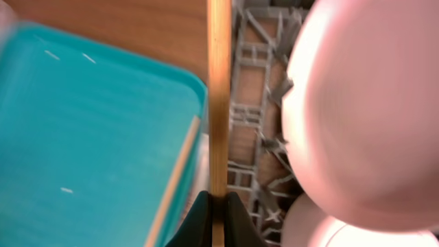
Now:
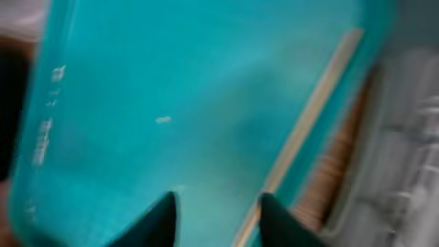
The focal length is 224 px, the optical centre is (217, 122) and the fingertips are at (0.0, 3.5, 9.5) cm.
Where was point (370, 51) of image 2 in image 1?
[204, 130]
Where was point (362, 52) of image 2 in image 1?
[201, 133]
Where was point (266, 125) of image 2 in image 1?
[147, 189]
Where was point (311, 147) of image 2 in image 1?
[179, 195]
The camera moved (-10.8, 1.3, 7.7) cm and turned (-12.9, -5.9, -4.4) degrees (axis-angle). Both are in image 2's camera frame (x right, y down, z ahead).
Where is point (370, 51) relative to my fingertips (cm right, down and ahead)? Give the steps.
Match in image 1: (204, 130)
Lens distortion: small
With the camera's turn undone = (204, 130) rotated by (12.9, 5.9, 4.4) degrees = (229, 79)
Parallax in x = 229 - 370 = -141 px
Pixels from centre = 229 - 217 = 12 px
Depth = (focal length * move right - pixels from centre * move ahead) / parallax = (224 * (-10.8) - 12 * 7.7) / (-141) = (-2419.2 - 92.4) / (-141) = -2511.6 / (-141) = 17.8 cm
Right of the camera ~ 12.4 cm
Down from the camera ~ -5.8 cm
Offset = (right, down, depth) - fingertips = (12.4, -5.8, 17.8) - (0.0, 3.5, 9.5) = (12.4, -9.3, 8.3) cm
Between the fingers? no
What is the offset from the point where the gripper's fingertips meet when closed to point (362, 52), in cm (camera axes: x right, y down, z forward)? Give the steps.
Match in image 1: (201, 133)
Lens distortion: small
With the camera's turn undone = (201, 133) rotated by (12.9, 5.9, 4.4) degrees = (225, 82)
Parallax in x = 225 - 362 = -137 px
Pixels from centre = 225 - 217 = 8 px
Depth = (focal length * move right - pixels from centre * move ahead) / parallax = (224 * (-10.8) - 8 * 7.7) / (-137) = (-2419.2 - 61.6) / (-137) = -2480.8 / (-137) = 18.1 cm
Right of the camera ~ 11.9 cm
Down from the camera ~ -5.7 cm
Offset = (right, down, depth) - fingertips = (11.9, -5.7, 18.1) - (0.0, 3.5, 9.5) = (11.9, -9.2, 8.6) cm
Between the fingers? no
